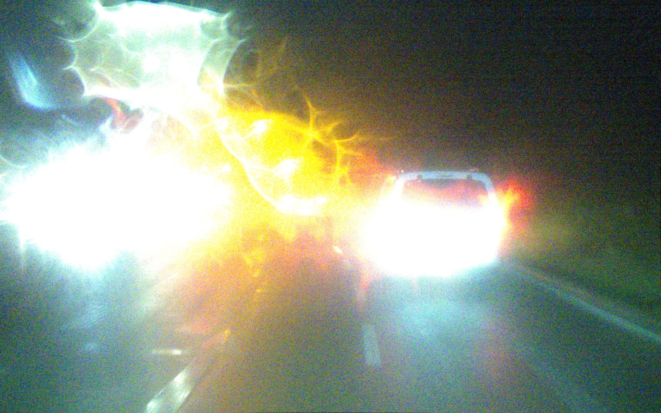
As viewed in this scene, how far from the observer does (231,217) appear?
5767 centimetres

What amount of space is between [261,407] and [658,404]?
2957 millimetres

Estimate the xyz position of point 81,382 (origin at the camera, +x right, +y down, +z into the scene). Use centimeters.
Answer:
(-199, 145, 951)

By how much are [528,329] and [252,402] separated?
327 inches

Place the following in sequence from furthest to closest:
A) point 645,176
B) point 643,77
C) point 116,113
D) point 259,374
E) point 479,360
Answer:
point 116,113
point 643,77
point 645,176
point 479,360
point 259,374

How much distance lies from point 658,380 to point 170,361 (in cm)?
419

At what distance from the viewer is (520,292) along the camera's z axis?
1628 cm

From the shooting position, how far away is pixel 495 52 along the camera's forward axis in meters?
16.2

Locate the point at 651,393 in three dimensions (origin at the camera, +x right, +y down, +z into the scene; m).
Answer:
(2.47, 1.45, 9.01)

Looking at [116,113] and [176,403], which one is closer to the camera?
[176,403]

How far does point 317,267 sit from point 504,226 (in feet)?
8.66

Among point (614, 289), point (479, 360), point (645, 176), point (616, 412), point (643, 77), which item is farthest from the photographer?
point (643, 77)

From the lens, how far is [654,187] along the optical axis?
96.7 feet

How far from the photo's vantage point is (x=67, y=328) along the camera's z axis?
511 inches

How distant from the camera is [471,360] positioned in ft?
52.9

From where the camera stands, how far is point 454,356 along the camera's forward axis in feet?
53.1

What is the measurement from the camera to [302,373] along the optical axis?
32.2 ft

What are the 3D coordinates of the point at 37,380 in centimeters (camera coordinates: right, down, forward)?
(-236, 144, 956)

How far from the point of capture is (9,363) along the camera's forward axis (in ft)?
33.8

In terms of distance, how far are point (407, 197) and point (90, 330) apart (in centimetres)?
505

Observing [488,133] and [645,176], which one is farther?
[645,176]

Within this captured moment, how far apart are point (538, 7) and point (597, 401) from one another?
30.6 meters

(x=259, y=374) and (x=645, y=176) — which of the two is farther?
(x=645, y=176)
